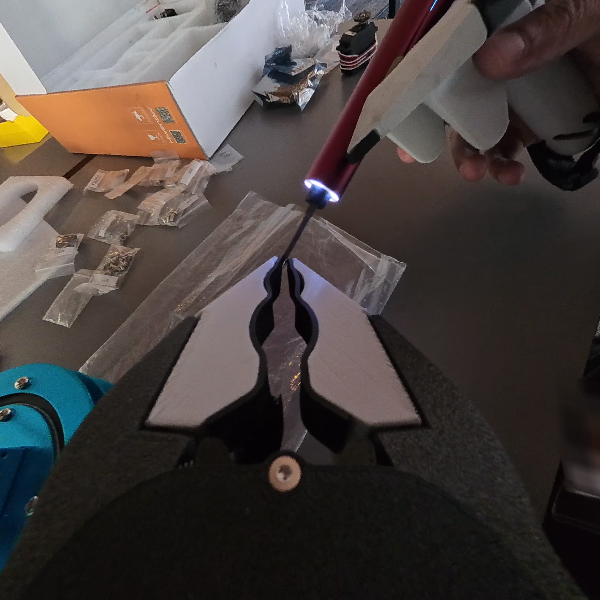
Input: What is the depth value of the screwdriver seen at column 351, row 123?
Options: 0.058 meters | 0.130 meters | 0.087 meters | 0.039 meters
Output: 0.130 meters
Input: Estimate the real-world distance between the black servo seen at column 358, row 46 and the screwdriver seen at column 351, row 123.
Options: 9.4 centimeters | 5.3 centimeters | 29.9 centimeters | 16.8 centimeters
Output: 29.9 centimeters
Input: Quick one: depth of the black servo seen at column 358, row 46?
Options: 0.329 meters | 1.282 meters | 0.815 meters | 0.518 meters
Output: 0.329 meters
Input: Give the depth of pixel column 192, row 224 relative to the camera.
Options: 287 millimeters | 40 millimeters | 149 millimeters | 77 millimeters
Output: 287 millimeters
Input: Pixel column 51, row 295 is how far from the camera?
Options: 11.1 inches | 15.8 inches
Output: 11.1 inches
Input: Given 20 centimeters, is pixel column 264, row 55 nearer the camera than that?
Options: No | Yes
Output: No
